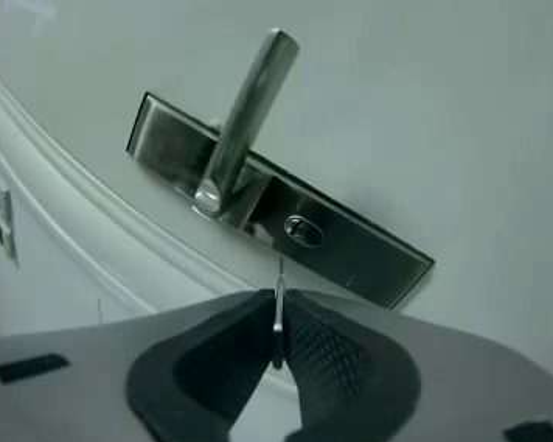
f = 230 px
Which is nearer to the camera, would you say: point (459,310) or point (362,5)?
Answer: point (362,5)
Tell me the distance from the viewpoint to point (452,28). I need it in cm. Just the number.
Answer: 12.3
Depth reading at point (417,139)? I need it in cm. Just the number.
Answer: 16.6
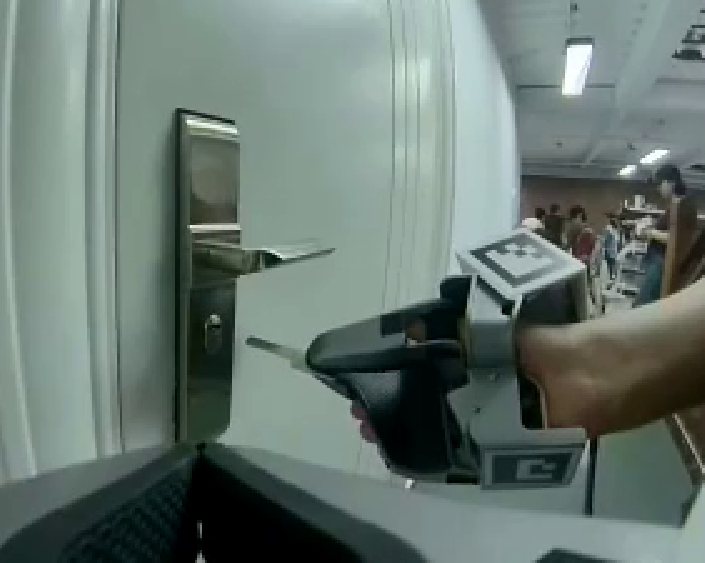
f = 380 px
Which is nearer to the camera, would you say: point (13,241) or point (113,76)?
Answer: point (13,241)
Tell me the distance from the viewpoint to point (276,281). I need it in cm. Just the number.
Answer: 44.0
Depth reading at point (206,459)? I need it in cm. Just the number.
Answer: 9.0
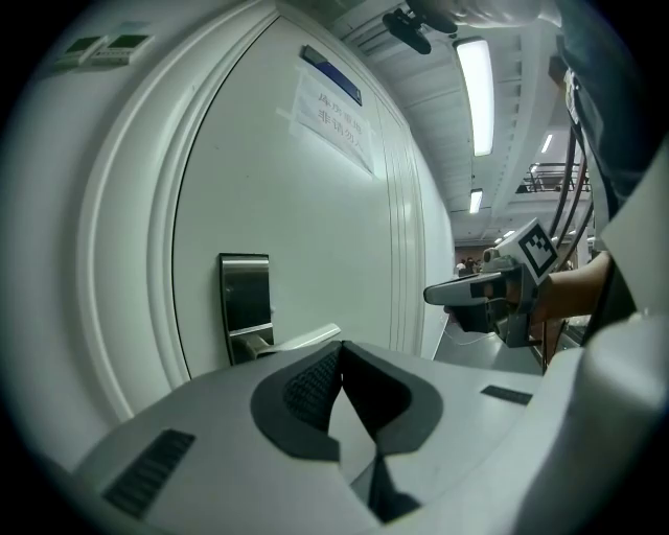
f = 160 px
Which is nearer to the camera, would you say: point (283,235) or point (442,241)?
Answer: point (283,235)
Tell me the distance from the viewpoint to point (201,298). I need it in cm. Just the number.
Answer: 16.1
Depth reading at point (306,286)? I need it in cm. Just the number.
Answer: 28.6
